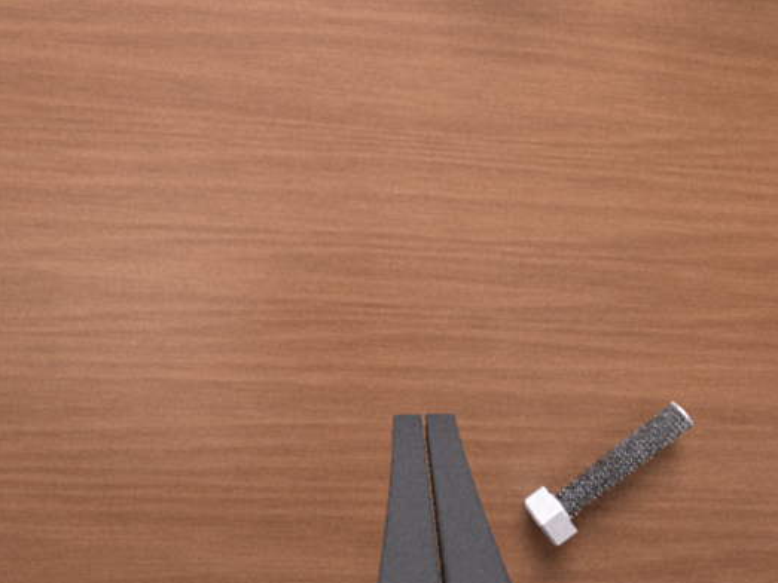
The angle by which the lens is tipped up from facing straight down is 14 deg.
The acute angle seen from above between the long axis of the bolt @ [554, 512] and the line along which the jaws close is 35 deg.
